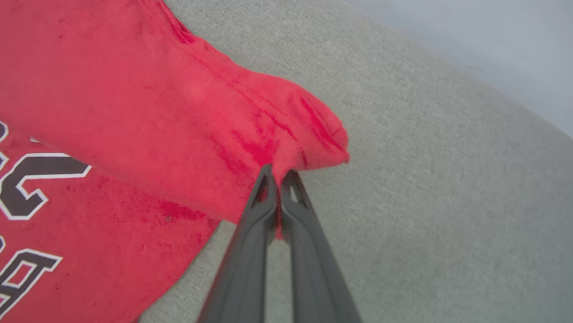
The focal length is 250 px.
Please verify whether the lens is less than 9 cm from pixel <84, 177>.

no

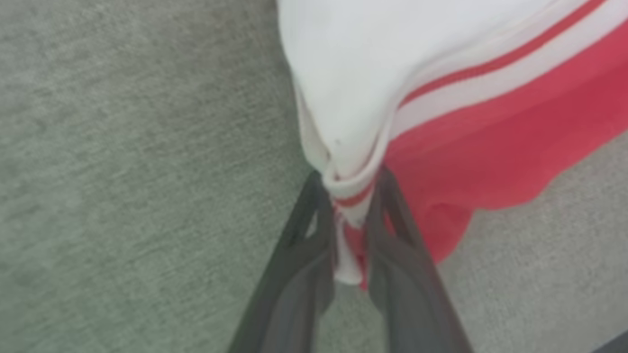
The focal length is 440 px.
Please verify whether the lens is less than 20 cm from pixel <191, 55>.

yes

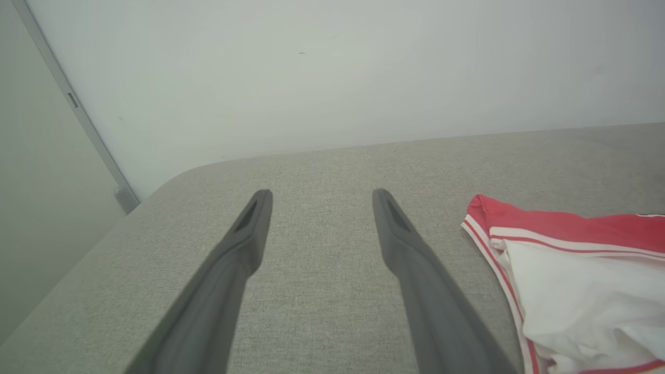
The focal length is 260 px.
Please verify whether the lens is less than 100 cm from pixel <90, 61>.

yes

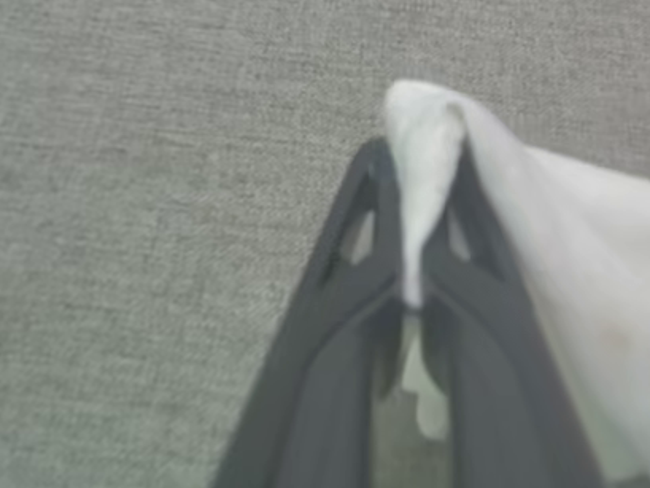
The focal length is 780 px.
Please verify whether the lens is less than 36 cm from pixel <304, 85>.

yes

